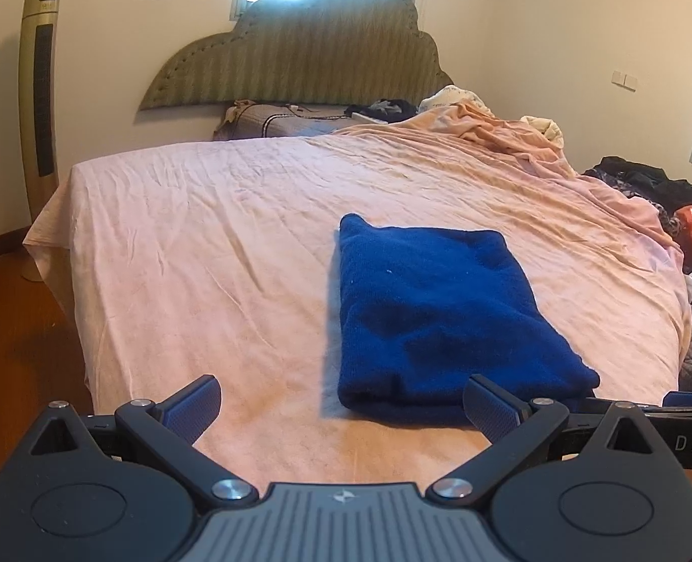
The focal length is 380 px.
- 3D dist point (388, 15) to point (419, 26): 0.3 metres
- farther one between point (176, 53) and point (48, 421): point (176, 53)
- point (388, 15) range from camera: 1.7 metres
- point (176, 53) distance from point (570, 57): 2.3 metres
